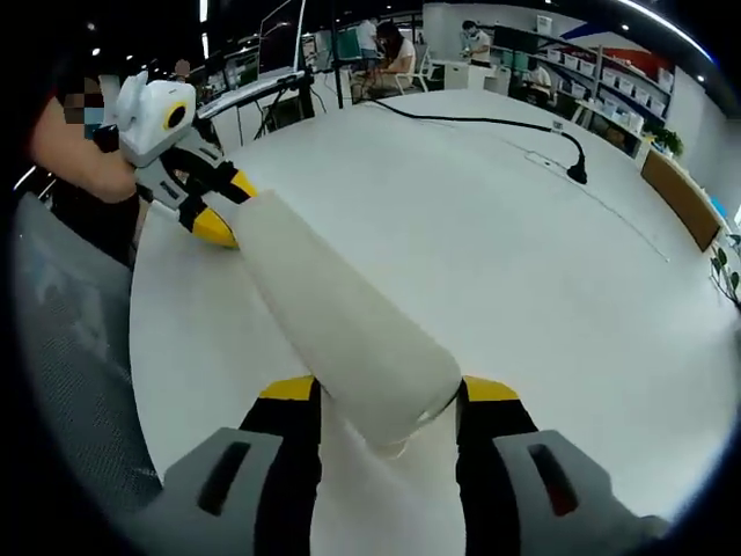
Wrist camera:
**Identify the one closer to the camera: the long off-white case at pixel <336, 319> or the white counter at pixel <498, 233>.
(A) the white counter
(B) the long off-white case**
(B)

